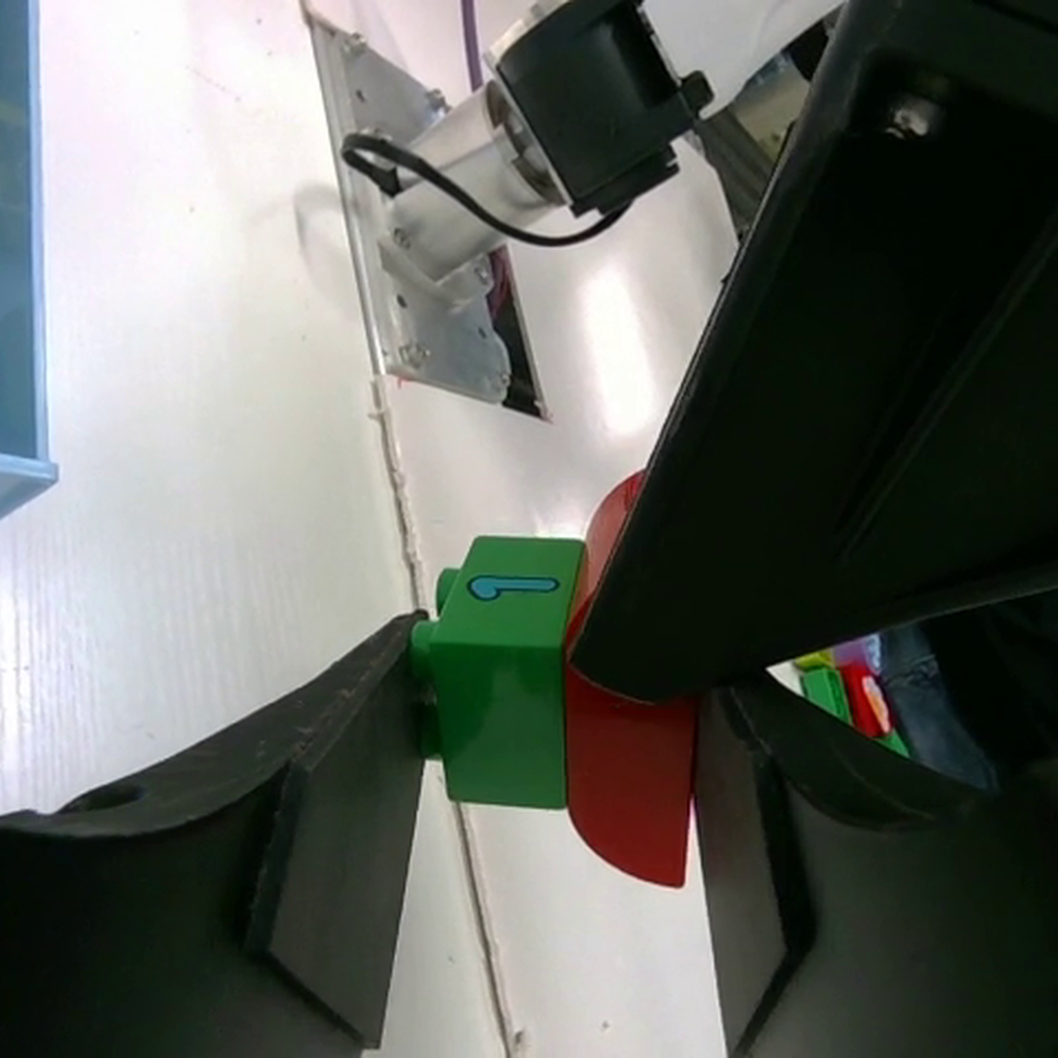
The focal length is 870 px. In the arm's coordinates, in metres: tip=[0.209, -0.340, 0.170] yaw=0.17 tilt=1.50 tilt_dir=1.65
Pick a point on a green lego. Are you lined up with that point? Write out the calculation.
Green lego: pixel (488, 655)
Spot straight below the gripper: (94, 811)
Error right in the picture ≈ -0.022 m, ignoring height (the point only appears right of the landing spot because of the viewpoint)
Error up in the picture ≈ -0.014 m, ignoring height (the point only appears above the landing spot because of the viewpoint)
Picture right, in the arm's axes = (cos(yaw), sin(yaw)) = (cos(0.17), sin(0.17)) = (0.986, 0.169)
Picture up, in the arm's axes = (-sin(yaw), cos(yaw)) = (-0.169, 0.986)
Move = error right × picture right + error up × picture up = -0.022 × (0.986, 0.169) + (-0.014) × (-0.169, 0.986) = (-0.019, -0.018) m
Goal = tip + move = (0.209, -0.340) + (-0.019, -0.018) = (0.190, -0.358) m
Distance to move = √((-0.019)² + (-0.018)²) = 0.026 m
Lined up (within 0.02 m)? 0.026 ≥ 0.02, so no
